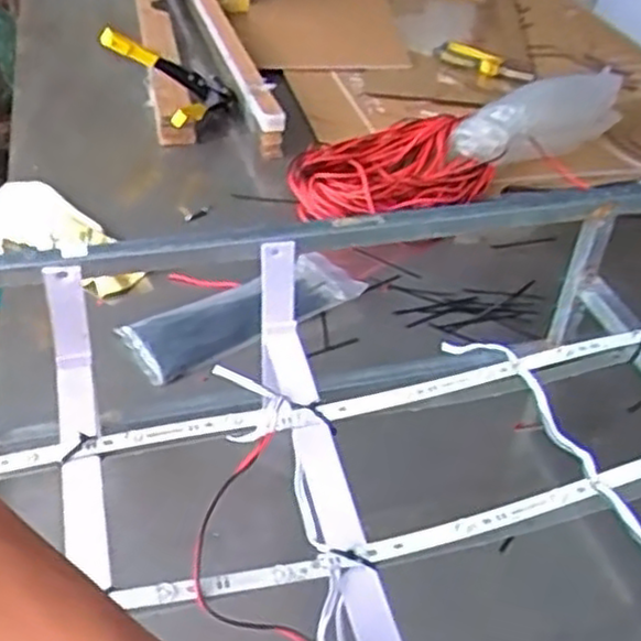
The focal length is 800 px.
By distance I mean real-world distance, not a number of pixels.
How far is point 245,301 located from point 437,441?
25.8cm

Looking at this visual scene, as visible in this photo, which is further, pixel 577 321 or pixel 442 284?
pixel 442 284

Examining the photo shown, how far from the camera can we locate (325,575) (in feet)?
1.807

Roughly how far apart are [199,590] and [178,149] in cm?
87.4

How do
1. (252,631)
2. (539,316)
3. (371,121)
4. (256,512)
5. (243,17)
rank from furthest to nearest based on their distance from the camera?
(243,17)
(371,121)
(539,316)
(256,512)
(252,631)

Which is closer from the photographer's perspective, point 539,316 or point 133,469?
point 133,469

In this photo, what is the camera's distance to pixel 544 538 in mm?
677

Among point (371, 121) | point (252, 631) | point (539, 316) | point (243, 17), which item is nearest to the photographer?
point (252, 631)

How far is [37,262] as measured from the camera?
0.622 meters

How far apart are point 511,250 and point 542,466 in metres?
0.335

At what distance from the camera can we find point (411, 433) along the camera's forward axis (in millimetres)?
835

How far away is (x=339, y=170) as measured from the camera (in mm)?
1087

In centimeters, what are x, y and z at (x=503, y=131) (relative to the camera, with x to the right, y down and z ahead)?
(25.7, -26.5, 112.1)

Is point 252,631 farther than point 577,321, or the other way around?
point 577,321

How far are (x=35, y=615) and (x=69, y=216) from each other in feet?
2.754

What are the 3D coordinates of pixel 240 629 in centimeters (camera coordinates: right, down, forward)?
(-5.2, 20.2, 52.6)

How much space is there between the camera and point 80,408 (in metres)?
0.679

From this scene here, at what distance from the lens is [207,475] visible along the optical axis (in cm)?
72.8

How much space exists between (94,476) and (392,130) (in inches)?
27.93

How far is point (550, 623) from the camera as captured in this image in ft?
2.251

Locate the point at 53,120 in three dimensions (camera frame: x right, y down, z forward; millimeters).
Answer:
(-449, -336, 1353)

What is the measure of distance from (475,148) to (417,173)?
0.321ft

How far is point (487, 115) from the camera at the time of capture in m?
1.104
